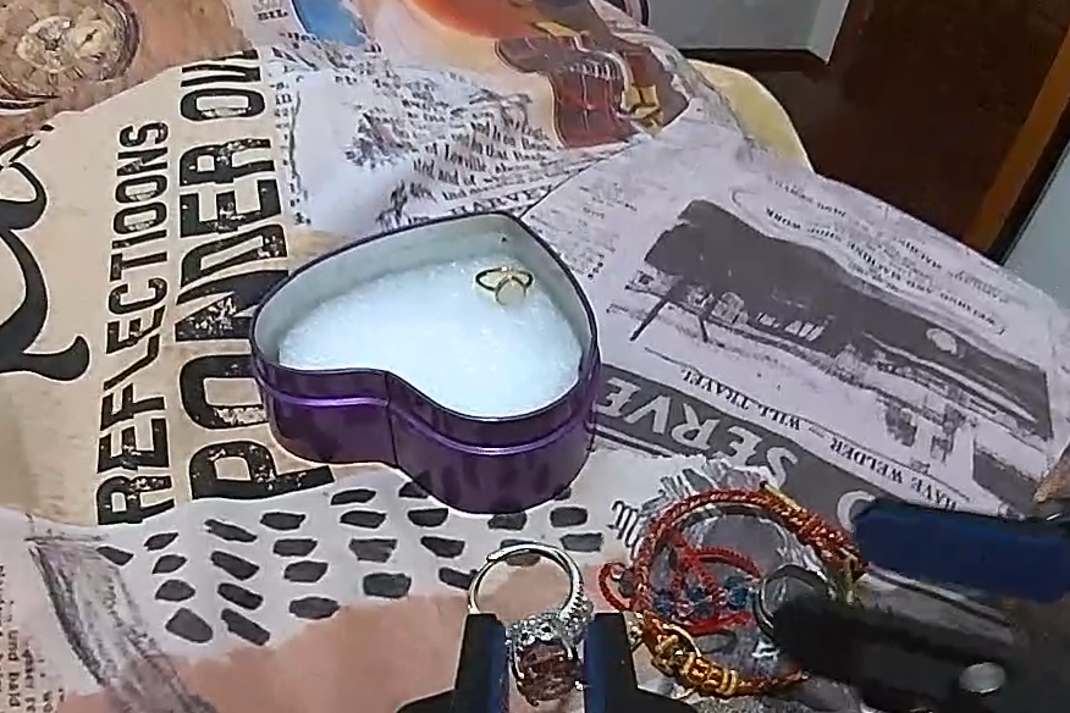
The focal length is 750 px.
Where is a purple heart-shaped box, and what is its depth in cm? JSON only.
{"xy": [327, 415], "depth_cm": 19.7}
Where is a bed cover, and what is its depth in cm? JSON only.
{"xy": [29, 597], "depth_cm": 14.1}
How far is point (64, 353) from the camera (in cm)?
21.6
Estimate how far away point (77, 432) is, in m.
0.196
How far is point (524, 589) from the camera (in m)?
0.186
